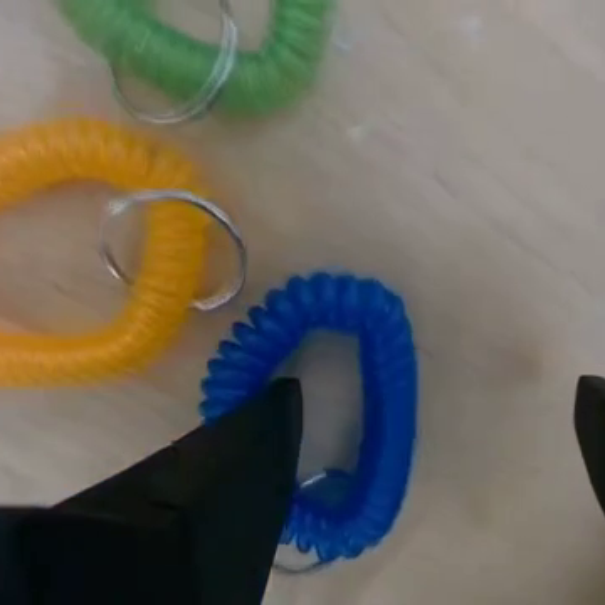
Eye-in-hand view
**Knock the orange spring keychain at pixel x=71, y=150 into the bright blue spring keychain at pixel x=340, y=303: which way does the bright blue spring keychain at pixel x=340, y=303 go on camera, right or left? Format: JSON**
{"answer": "right"}

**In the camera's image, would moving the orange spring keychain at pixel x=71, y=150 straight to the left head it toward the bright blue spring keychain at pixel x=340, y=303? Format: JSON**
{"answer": "no"}

